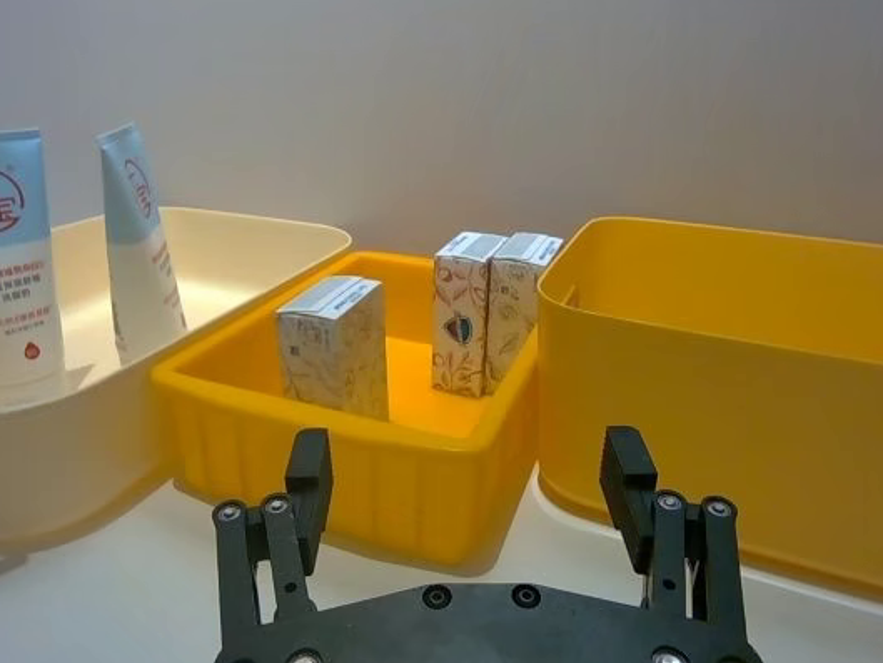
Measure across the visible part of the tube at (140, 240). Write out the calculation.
Actual size ~ 3.7 cm
Edges: (106, 248), (164, 235)
Size in pixels = sqrt((164 - 106)**2 + (248 - 235)**2) = 59 px
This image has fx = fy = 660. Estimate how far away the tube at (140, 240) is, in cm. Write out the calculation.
Depth = focal length * actual size / size in pixels = 660 * 3.7 / 59 = 41.4 cm
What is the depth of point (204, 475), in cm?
34.7
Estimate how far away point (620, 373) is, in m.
0.302
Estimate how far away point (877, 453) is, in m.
0.268
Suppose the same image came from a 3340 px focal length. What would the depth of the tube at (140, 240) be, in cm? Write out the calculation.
Depth = focal length * actual size / size in pixels = 3340 * 3.7 / 59 = 209.5 cm
